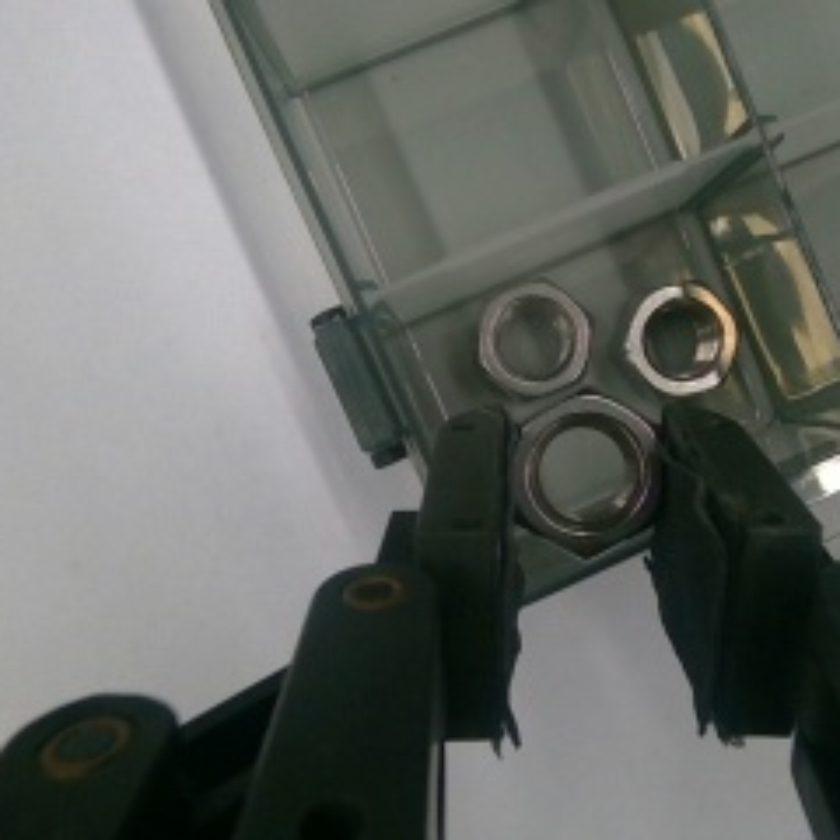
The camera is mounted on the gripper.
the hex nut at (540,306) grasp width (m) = 0.020
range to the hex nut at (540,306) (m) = 0.139
